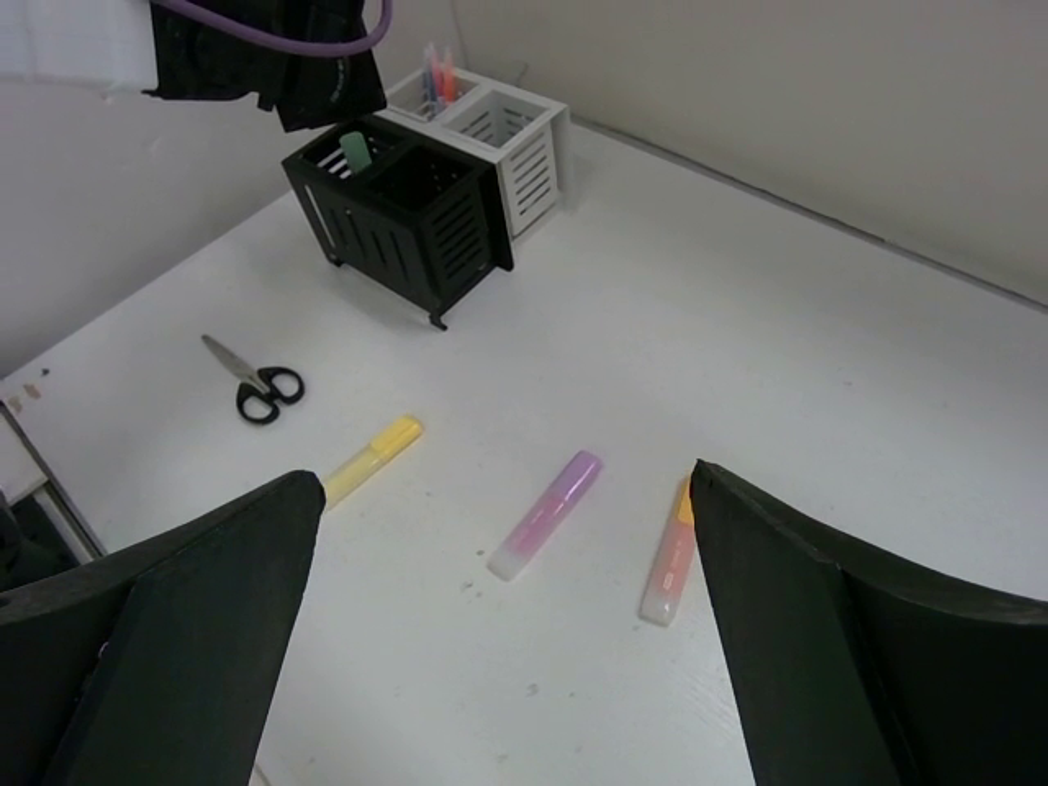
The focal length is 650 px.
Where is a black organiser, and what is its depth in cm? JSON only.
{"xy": [416, 220], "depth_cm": 54.4}
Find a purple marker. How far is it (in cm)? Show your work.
Position in the image: (580, 474)
Endpoints: (496, 575), (594, 456)
Span in the image = sqrt((594 - 496)^2 + (575 - 456)^2) = 154 px
True span: about 12.4 cm
Depth = focal length * true span / span in the image = 650 * 12.4 / 154 = 52.3 cm
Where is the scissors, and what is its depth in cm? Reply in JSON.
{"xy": [259, 388], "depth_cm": 62.0}
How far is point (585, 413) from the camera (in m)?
0.566
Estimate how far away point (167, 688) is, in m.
0.087
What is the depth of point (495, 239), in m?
0.651
